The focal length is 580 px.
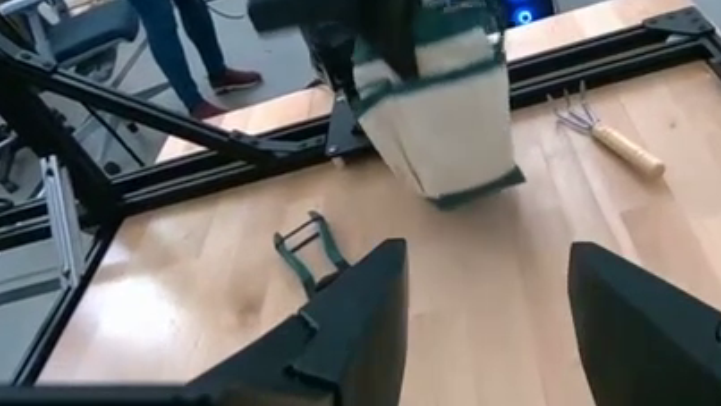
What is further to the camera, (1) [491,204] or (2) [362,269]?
(1) [491,204]

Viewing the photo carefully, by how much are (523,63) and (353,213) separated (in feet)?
0.89

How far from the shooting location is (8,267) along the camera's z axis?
2.53 m

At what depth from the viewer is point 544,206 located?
0.51 m

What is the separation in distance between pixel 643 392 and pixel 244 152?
0.66m

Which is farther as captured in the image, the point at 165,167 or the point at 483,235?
the point at 165,167

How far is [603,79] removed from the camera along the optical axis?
0.60 metres

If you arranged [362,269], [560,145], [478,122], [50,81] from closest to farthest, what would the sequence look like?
1. [362,269]
2. [478,122]
3. [560,145]
4. [50,81]

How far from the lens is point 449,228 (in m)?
0.54

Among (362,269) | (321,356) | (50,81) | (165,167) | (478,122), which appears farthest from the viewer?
(165,167)

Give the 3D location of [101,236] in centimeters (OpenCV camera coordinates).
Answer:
(-30.8, 4.0, 75.0)

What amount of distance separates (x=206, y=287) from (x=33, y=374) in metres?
0.18

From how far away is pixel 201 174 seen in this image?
749mm

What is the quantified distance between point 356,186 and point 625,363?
564 millimetres

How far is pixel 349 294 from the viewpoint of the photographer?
0.08 meters

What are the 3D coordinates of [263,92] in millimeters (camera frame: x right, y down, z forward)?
(-452, -534, 2842)

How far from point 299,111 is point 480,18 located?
0.45m

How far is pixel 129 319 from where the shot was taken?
0.62 meters

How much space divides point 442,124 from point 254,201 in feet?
1.07

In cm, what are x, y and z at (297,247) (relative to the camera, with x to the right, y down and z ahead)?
(-6.0, 4.4, 59.8)

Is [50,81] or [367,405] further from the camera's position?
[50,81]

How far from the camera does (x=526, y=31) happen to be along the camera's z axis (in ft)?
2.45

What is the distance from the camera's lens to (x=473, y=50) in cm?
39.1
